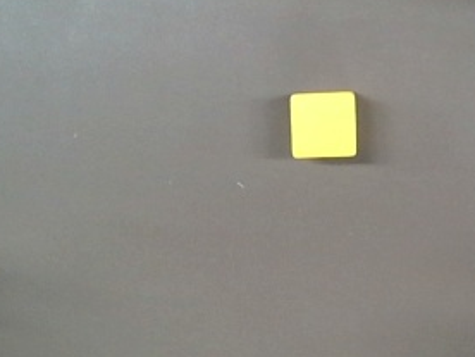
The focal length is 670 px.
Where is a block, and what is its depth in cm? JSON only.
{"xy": [324, 126], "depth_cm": 51.1}
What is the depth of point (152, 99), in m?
0.57
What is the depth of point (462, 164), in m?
0.56
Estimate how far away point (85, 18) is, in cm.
56.3
